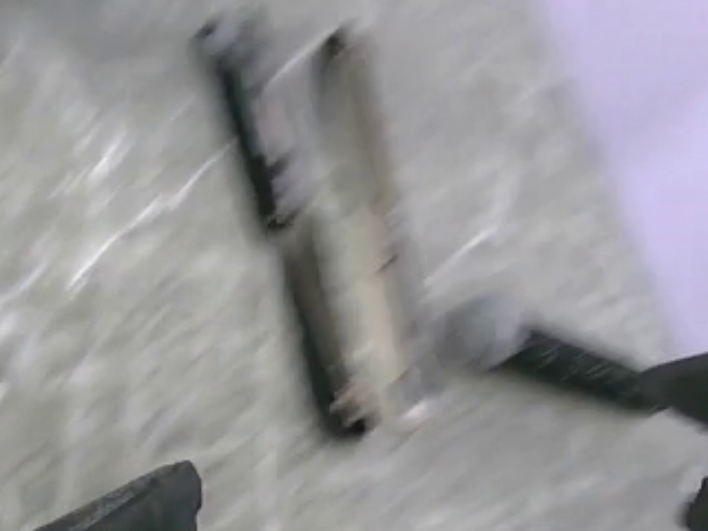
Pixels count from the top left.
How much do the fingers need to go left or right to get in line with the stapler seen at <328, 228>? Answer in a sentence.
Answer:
The left/right displacement of the stapler seen at <328, 228> relative to the tool tip is 9.7 centimeters to the left.
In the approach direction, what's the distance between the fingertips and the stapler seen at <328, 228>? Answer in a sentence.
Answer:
The stapler seen at <328, 228> lies ahead of the gripper tips, along the gripper axis, by 36.2 centimeters.
